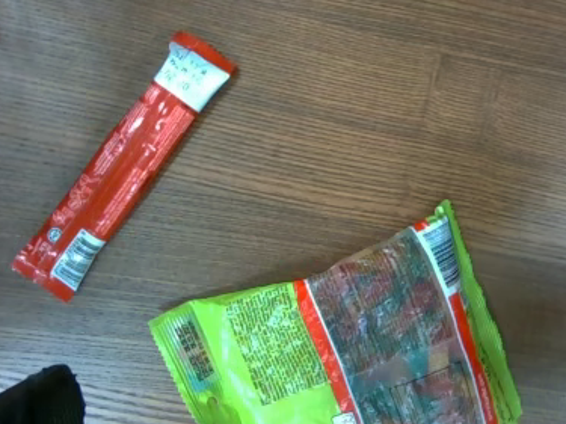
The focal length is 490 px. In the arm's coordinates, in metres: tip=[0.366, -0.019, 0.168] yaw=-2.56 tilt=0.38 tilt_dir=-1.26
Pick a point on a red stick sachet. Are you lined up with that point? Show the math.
Red stick sachet: pixel (53, 260)
Where the gripper would land: (292, 250)
Gap right in the image ≈ -0.123 m
Gap up in the image ≈ -0.004 m
Image right, in the arm's axes = (cos(yaw), sin(yaw)) = (cos(-2.56), sin(-2.56)) = (-0.836, -0.549)
Image up, in the arm's axes = (-sin(yaw), cos(yaw)) = (0.549, -0.836)
Move = gap right · image right + gap up · image up = -0.123 · (-0.836, -0.549) + (-0.004) · (0.549, -0.836) = (0.101, 0.071) m
Goal = tip + move = (0.366, -0.019) + (0.101, 0.071) = (0.467, 0.052) m
Length of the move = √(0.101² + 0.071²) = 0.123 m
Lined up (within 0.02 m)? 0.123 ≥ 0.02, so no
